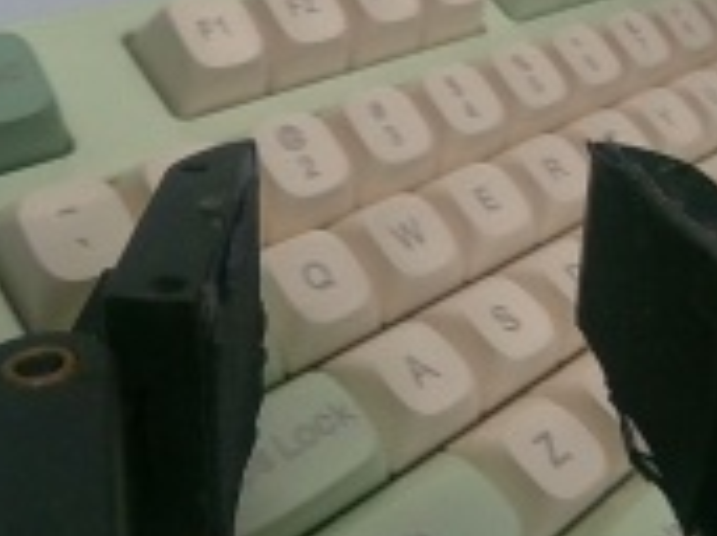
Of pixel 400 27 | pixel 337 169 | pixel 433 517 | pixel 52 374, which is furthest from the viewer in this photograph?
pixel 400 27

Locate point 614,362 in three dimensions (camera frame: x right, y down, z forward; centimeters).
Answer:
(2.7, 1.0, 9.9)

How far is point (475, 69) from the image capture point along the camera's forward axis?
17.1 centimetres

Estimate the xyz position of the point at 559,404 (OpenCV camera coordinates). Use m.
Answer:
(0.029, 0.020, 0.135)

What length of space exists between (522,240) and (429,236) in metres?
0.020

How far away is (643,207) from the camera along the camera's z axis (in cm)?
9.1

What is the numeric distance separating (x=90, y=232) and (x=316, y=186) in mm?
36

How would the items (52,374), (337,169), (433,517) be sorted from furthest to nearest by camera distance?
(337,169) > (433,517) > (52,374)

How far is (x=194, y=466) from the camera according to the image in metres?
0.077

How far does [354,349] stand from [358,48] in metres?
0.062

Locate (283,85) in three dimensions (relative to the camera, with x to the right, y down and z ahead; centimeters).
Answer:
(-1.3, -3.2, 15.6)

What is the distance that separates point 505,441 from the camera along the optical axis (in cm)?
12.7

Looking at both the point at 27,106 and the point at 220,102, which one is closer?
the point at 27,106

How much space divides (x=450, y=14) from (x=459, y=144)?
3.4 centimetres

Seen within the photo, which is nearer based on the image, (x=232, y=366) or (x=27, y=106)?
(x=232, y=366)

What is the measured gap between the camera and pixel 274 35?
15.3 centimetres

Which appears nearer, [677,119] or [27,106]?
[27,106]

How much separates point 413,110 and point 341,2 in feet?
0.090

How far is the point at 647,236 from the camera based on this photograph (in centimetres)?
9.0

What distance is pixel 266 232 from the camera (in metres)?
0.136

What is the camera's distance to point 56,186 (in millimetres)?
120

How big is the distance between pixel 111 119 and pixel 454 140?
2.29 inches

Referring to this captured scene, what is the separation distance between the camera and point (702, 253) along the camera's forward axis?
8.0 centimetres
